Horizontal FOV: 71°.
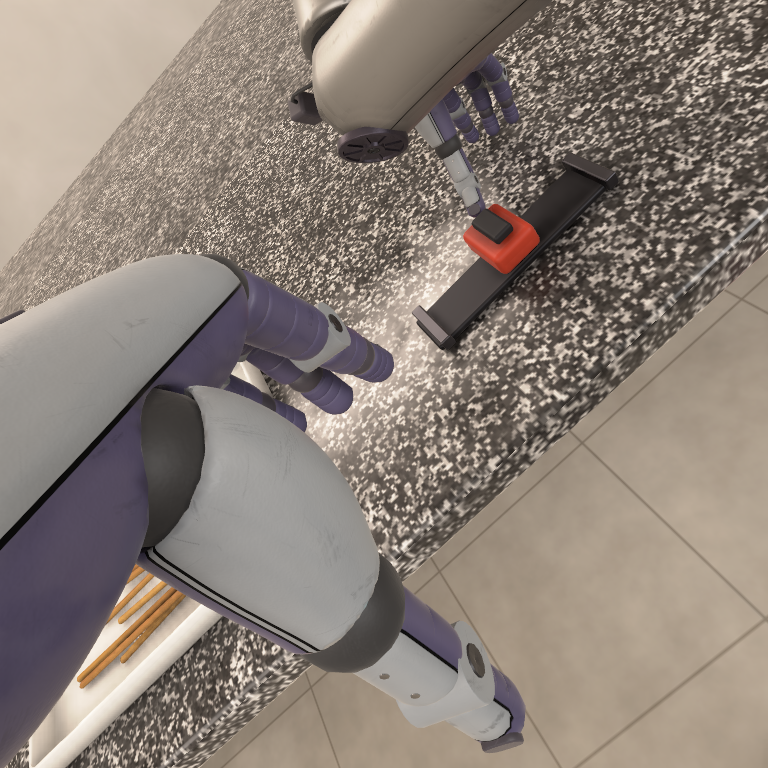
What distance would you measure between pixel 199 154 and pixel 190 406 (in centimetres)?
119.9

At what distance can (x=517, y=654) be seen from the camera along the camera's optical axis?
4.042 feet

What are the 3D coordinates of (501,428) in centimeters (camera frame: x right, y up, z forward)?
(9.7, -3.7, 44.6)

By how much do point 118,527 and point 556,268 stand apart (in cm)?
47.2

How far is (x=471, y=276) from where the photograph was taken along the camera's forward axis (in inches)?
20.59

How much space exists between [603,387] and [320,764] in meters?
1.410

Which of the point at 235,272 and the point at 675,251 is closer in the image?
the point at 235,272

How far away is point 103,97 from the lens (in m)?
1.734

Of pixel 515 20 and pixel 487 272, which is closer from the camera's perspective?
pixel 515 20

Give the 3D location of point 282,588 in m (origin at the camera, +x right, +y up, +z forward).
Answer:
(-0.016, -0.033, 0.087)

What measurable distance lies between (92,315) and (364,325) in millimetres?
519

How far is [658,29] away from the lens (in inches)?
20.96

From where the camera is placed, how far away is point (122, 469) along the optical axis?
68 mm

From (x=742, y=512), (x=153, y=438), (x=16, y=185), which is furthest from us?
(x=16, y=185)

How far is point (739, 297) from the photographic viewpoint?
1282 mm

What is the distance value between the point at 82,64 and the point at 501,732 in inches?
82.64

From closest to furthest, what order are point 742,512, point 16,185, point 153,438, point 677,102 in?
point 153,438 < point 677,102 < point 742,512 < point 16,185

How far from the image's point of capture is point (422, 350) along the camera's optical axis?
0.533m

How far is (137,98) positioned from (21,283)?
74.3cm

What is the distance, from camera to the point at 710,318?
130.0 centimetres

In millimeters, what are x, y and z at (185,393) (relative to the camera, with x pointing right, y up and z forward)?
(-34, -2, 91)

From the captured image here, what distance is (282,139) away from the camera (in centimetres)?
92.2

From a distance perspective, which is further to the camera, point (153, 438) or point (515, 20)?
point (515, 20)
